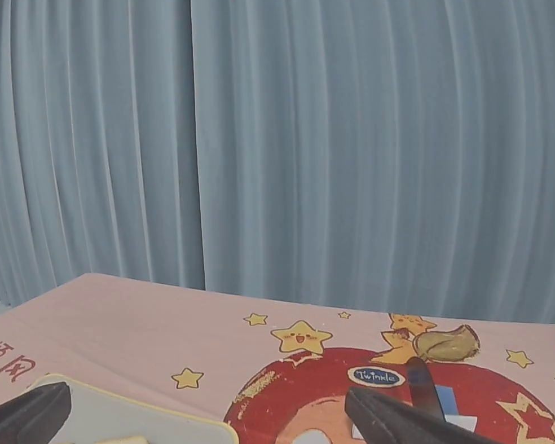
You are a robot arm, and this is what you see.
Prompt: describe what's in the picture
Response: A pink surface with cartoon stars and a big red curved design sits in front of a pleated blue-grey curtain, with dark gripper fingers at the bottom edge.

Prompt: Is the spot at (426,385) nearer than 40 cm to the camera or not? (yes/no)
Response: yes

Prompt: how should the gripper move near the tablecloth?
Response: Stay clear, don't snag or drag it

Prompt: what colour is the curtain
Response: Blue-grey

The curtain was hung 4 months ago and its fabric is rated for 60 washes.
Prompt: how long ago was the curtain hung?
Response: It was hung 4 months ago.

